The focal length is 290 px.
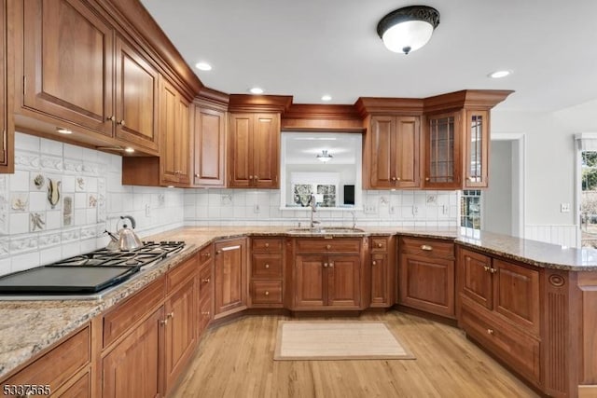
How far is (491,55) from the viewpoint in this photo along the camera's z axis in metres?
2.29

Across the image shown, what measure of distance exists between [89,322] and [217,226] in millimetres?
2568

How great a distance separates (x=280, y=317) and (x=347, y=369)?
1085 millimetres

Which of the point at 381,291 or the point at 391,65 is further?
the point at 381,291

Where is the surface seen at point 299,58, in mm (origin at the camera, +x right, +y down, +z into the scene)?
(11, -1154, 2367)

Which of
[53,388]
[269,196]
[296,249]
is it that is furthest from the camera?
[269,196]

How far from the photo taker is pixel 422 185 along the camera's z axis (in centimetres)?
343

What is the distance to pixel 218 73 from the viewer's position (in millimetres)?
2656

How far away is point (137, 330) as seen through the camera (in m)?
1.37

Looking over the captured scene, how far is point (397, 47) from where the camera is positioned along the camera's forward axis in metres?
1.89

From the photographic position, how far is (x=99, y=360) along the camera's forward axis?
1.08 metres

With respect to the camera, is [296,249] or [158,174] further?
[296,249]

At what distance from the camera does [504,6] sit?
5.64 feet

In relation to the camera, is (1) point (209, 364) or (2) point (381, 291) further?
(2) point (381, 291)

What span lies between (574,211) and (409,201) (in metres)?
2.25

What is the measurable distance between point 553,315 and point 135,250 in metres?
2.72

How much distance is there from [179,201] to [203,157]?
73 centimetres

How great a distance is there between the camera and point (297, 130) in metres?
3.69

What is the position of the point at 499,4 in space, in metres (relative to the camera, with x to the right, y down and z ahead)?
(1.18, -1.14, 1.69)

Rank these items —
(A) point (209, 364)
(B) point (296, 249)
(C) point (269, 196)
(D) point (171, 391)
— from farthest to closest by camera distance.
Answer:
(C) point (269, 196) > (B) point (296, 249) > (A) point (209, 364) > (D) point (171, 391)

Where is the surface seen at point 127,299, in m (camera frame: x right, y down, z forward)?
(-0.76, 0.45, 1.28)

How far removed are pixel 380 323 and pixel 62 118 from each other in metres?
2.97

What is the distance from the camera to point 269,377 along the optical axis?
6.84ft
